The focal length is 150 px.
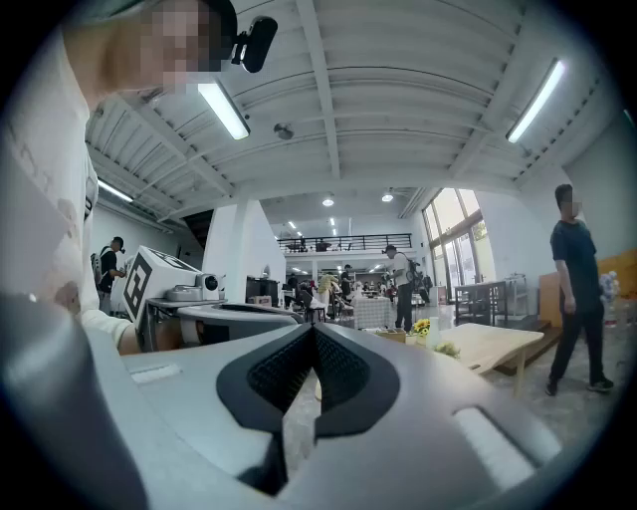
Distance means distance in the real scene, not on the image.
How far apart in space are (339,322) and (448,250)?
4.77 meters

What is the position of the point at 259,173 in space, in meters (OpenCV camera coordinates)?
(-0.902, -1.219, 2.152)

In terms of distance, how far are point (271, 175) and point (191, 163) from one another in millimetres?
1200

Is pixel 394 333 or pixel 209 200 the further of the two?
pixel 209 200

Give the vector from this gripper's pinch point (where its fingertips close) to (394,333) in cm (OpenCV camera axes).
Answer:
(55.7, 52.7, 80.1)

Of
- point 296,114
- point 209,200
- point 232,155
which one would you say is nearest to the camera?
point 296,114

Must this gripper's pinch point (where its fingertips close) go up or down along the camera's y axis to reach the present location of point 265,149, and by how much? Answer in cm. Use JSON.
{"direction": "up", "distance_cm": 139.1}

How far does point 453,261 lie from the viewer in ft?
13.91

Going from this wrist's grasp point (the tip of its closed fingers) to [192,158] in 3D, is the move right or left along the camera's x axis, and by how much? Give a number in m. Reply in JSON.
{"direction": "left", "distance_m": 1.589}

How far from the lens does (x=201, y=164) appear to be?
1689 millimetres

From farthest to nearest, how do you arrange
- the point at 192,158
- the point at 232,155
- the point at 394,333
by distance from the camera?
the point at 232,155
the point at 192,158
the point at 394,333

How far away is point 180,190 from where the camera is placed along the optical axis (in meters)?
2.27

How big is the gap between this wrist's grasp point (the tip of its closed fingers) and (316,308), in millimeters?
3358

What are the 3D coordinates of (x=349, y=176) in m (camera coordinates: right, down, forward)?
(0.493, -1.084, 2.048)

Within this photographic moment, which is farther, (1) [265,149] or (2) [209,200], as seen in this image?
(2) [209,200]

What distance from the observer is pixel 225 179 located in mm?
2197

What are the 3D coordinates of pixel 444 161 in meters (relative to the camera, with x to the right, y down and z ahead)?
(1.929, -1.337, 1.653)

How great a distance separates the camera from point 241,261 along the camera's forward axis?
81.24 inches

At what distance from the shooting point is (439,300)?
4.47 m

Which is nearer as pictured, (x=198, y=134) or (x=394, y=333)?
(x=394, y=333)

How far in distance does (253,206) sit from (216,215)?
3.145 feet

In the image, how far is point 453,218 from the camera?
413.3 centimetres

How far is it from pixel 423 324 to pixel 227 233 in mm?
3142

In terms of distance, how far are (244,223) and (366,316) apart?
2.56 metres

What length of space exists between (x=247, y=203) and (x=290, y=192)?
710 millimetres

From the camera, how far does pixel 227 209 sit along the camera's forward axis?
273.1cm

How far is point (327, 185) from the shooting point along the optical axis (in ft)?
6.92
